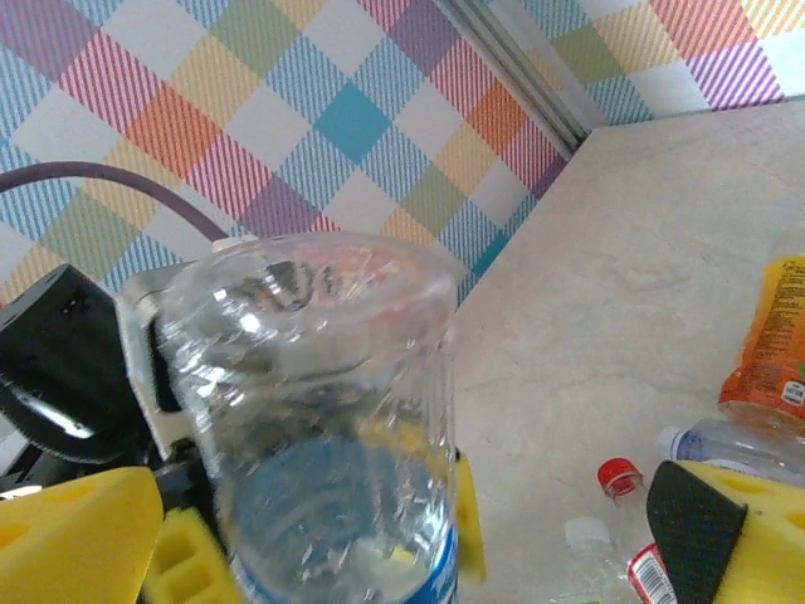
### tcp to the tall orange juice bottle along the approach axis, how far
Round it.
Roughly 8in

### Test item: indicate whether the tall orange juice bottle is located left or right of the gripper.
Right

